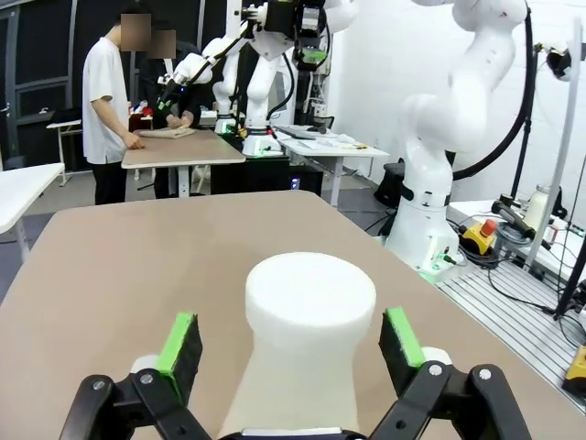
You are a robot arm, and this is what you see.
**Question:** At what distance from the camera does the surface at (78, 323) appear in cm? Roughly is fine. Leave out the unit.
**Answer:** 31

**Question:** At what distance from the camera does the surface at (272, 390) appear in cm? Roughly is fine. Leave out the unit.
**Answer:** 13

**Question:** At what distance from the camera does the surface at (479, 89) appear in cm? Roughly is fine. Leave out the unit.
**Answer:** 55

